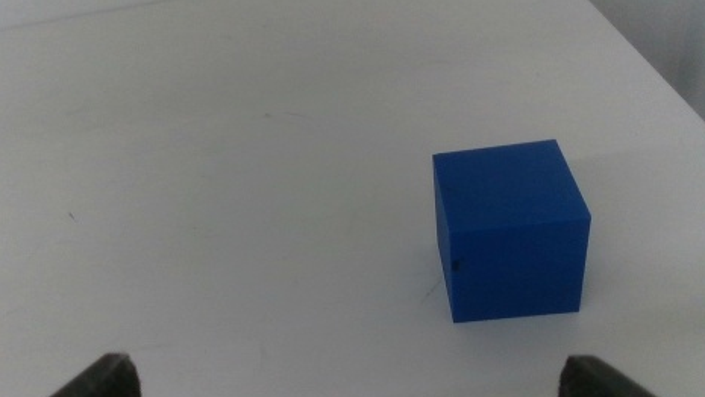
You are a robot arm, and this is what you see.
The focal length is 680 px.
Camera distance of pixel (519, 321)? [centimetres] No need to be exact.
28 centimeters.
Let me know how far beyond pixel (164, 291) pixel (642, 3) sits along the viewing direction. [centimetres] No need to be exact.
35 centimeters.
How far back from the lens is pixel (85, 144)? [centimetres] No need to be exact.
43 centimeters.
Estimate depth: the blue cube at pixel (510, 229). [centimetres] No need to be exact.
25 centimeters.
